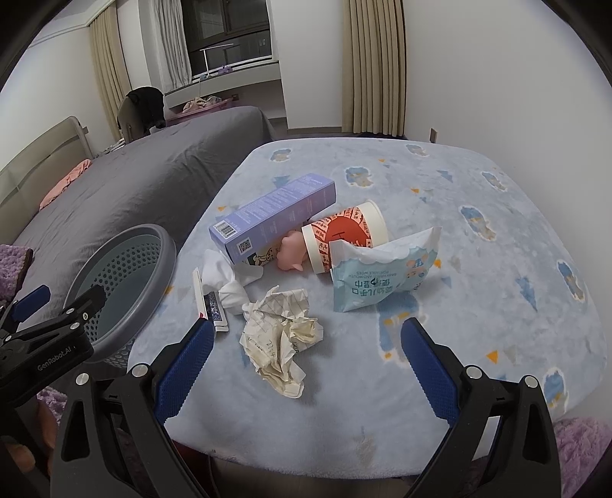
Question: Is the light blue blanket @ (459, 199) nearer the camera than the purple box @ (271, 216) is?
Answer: no

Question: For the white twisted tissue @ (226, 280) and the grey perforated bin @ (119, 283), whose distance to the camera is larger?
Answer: the grey perforated bin

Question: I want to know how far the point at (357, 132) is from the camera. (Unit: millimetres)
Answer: approx. 1790mm

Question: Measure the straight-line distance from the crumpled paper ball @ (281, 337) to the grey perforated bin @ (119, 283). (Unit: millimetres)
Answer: approx. 428mm

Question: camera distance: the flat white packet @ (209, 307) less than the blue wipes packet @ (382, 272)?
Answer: no

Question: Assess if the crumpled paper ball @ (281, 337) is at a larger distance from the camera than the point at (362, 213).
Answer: no

